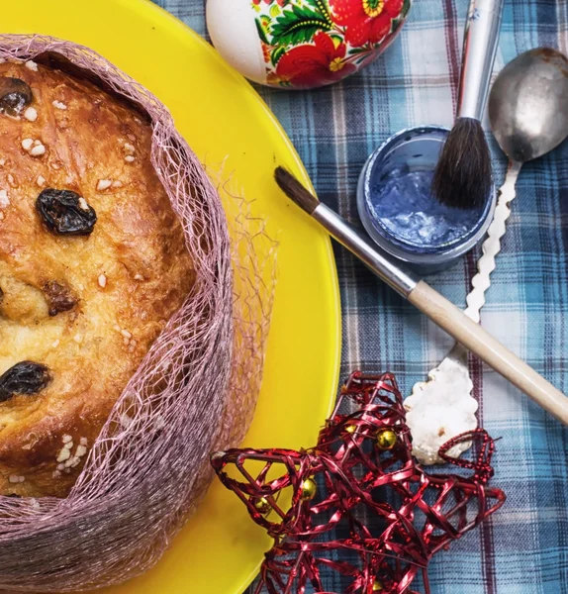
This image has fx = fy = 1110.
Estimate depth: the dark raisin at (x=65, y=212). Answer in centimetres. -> I'd estimate 26.3 centimetres.
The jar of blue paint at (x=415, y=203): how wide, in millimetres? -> Best guess: 39 millimetres.
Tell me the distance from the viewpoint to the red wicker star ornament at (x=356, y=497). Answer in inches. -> It's 11.5 inches away.
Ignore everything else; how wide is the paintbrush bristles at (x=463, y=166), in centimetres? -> I'd put it at 1.5 centimetres.
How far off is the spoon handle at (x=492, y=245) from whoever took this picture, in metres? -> Somewhere near 0.335 metres.
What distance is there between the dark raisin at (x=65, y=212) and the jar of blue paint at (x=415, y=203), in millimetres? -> Roughly 110 millimetres.
